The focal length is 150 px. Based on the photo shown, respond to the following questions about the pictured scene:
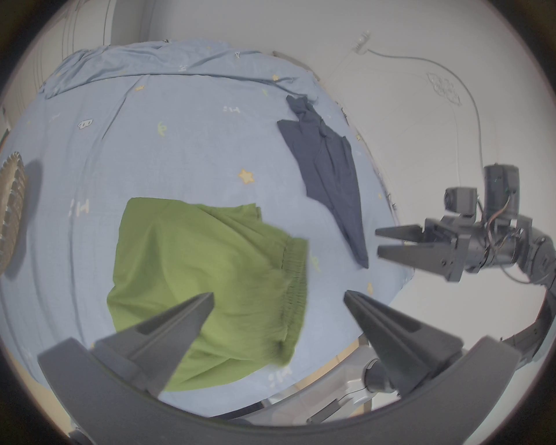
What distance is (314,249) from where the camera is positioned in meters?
0.324

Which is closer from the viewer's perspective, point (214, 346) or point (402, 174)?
point (214, 346)

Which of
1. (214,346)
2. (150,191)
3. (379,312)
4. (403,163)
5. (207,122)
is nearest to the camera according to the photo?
(379,312)

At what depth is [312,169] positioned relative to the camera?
40.4 centimetres

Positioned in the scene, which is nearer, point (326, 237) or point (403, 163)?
point (326, 237)

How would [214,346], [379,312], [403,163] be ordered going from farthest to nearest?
[403,163] → [214,346] → [379,312]

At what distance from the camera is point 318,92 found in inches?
29.61

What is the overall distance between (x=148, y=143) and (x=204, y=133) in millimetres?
127

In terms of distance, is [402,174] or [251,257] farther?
[402,174]

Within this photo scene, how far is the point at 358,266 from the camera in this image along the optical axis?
0.375 meters

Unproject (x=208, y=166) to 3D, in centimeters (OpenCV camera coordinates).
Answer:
(-13.9, -11.3, 27.4)

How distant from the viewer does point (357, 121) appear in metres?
0.745

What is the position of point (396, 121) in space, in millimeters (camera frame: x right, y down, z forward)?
(598, -507, 534)

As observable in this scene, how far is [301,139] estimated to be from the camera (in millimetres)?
434

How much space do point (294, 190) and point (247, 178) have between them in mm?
116

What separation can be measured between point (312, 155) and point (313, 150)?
0.98 inches

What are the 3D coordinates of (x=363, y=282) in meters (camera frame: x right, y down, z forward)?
(0.238, 0.166, 0.366)

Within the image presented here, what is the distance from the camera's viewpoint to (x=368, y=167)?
63.4 cm

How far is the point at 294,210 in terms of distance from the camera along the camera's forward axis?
0.336m

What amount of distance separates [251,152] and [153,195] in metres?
0.230

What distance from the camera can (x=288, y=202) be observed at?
335 millimetres

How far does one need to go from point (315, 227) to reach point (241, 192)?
18.4 cm

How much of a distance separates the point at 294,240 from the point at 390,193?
0.656 m
